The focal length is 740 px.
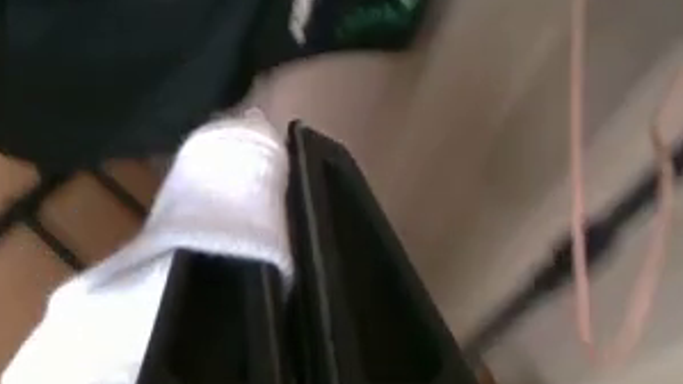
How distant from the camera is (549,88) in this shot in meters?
0.869

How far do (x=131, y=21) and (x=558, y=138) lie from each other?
1.659ft

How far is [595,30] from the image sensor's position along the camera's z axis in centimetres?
77.6

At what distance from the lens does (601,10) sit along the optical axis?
761mm

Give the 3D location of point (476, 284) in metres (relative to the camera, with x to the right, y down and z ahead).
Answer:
(0.194, 0.137, 1.158)

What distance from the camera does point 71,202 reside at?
141.6cm

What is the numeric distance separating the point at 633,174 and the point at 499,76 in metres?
0.181

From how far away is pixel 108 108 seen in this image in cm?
68.7

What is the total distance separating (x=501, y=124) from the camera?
3.174ft

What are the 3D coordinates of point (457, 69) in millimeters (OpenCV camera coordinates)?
(132, -145, 905)

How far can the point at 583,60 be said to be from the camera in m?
0.801

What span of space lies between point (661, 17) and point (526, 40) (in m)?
0.157

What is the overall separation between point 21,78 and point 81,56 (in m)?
0.066

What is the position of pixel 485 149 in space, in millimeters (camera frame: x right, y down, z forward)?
(183, -57, 1021)

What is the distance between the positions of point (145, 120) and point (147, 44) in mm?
102

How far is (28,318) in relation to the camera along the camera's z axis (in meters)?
1.297

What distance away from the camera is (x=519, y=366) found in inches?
52.17
